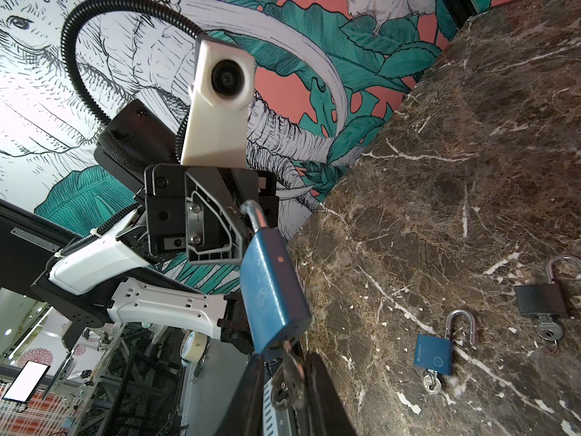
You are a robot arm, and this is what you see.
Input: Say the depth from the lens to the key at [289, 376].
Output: It's 8.8 cm away.
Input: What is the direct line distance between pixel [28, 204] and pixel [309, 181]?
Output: 74.1 cm
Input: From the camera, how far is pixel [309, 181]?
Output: I'd estimate 72.0 cm.
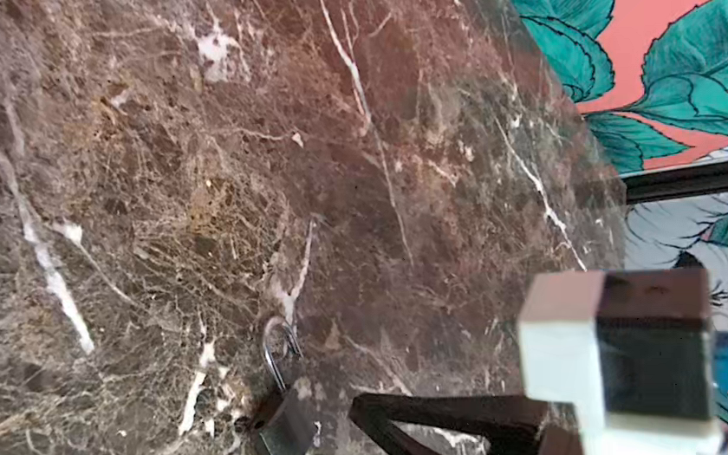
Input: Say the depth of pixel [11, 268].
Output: It's 17.7 cm away.
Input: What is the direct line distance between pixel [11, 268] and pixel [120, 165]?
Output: 5.8 cm
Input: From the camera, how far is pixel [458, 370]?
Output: I'd estimate 44.1 cm.
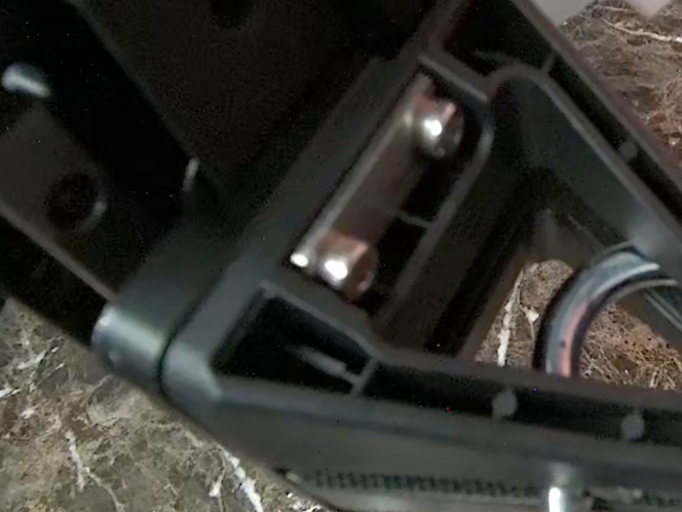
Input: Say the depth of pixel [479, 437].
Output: It's 7.3 cm away.
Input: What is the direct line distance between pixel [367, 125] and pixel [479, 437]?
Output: 3.7 cm
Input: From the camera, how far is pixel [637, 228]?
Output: I'd estimate 8.6 cm.
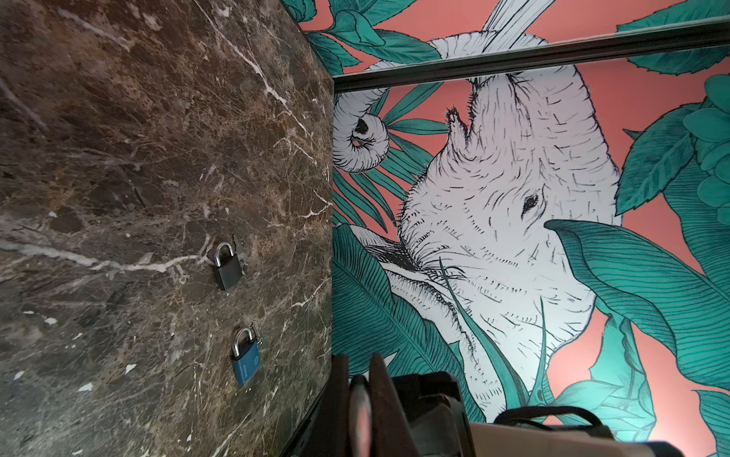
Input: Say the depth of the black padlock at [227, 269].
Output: It's 30.1 cm away.
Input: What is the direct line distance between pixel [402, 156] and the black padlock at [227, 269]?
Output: 52.3 cm
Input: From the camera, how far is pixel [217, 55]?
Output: I'd estimate 29.7 cm.
